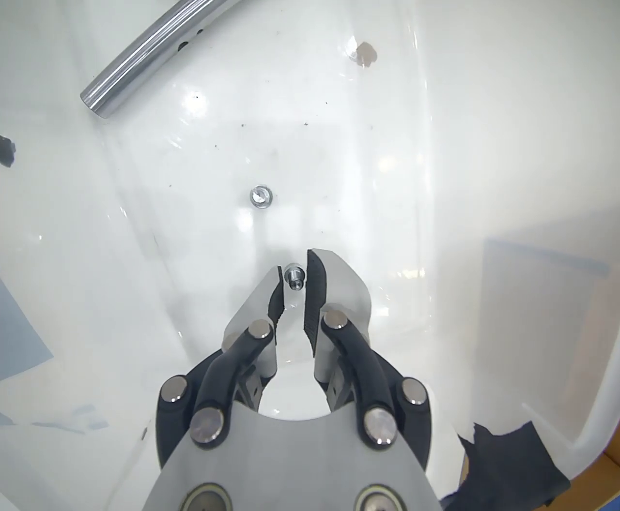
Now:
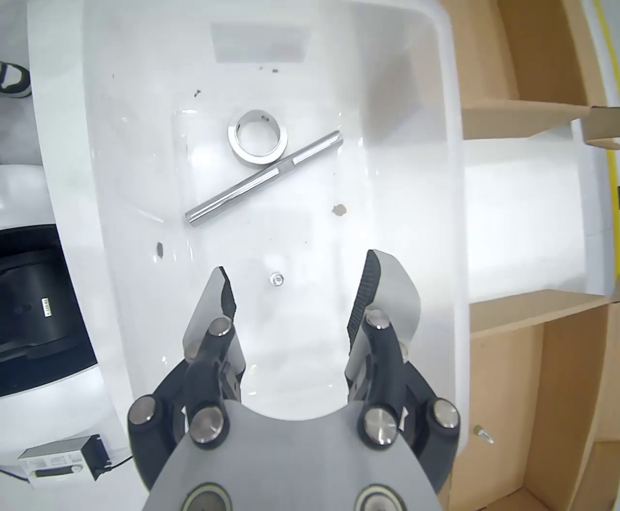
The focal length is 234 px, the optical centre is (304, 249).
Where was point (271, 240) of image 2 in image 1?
[244, 127]
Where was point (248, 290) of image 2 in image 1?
[218, 218]
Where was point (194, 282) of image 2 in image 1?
[130, 212]
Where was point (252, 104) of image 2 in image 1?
out of view
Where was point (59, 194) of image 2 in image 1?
out of view
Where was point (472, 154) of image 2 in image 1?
out of view
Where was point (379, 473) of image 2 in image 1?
on the gripper
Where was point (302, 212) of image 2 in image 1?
[293, 67]
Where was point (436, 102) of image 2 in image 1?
out of view
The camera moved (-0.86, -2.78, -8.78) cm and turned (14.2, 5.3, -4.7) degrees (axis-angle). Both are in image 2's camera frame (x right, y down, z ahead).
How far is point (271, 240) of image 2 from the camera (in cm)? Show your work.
In image 1: (244, 127)
Lens distortion: small
Corrected for the turn = (244, 127) rotated by (-14.2, -5.3, 4.7) degrees = (234, 187)
Shift in y = 187 − 240 = -53 px
Pixels from centre = 187 − 249 = -62 px
Depth = (focal length × move down − pixels from centre × move ahead) ÷ shift = (234 × (-2.78) − (-62) × (-8.78)) ÷ (-53) = (-650.52 − 544.36) ÷ (-53) = -1194.88 ÷ (-53) = 22.5 cm
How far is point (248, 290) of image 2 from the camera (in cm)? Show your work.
In image 1: (218, 218)
Lens distortion: small
Corrected for the turn = (218, 218) rotated by (-14.2, -5.3, 4.7) degrees = (194, 268)
Shift in x = 194 − 248 = -54 px
Pixels from centre = 194 − 304 = -110 px
Depth = (focal length × move right − pixels from centre × move ahead) ÷ shift = (234 × (-0.86) − (-110) × (-8.78)) ÷ (-54) = (-201.24 − 965.8) ÷ (-54) = -1167.04 ÷ (-54) = 21.6 cm
